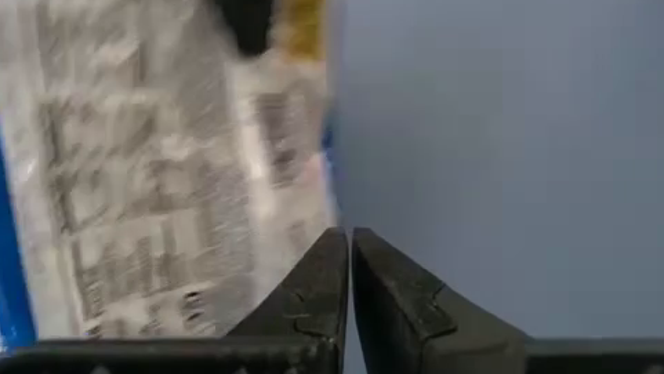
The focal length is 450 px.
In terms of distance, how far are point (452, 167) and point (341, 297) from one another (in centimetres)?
12.6

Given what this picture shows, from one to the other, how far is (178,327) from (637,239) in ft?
0.545

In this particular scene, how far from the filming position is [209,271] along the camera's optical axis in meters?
0.119

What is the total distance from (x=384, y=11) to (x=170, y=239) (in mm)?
158

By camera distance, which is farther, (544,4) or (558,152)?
(544,4)

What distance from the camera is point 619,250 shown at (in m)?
0.173

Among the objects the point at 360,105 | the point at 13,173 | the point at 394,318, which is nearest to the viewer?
the point at 394,318

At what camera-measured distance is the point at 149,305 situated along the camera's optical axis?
0.113m

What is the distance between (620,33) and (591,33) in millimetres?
13

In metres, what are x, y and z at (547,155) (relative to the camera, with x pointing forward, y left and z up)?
(0.187, -0.088, 0.013)

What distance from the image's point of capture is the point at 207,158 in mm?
115

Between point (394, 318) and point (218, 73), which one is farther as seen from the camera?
point (218, 73)

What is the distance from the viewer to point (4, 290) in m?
0.101

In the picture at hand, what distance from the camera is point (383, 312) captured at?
0.076 meters

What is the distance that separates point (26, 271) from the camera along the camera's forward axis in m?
0.102

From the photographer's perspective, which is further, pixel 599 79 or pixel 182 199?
pixel 599 79

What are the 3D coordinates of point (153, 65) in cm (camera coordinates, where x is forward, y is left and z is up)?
(10.9, 4.5, 3.1)

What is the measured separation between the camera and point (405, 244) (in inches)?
6.89

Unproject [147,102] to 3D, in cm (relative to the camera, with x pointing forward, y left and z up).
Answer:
(10.9, 4.7, 2.1)

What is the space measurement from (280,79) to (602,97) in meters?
0.149

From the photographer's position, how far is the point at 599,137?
0.189m

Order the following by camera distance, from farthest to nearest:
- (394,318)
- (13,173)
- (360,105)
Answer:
(360,105) → (13,173) → (394,318)

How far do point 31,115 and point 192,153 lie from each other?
0.122 ft
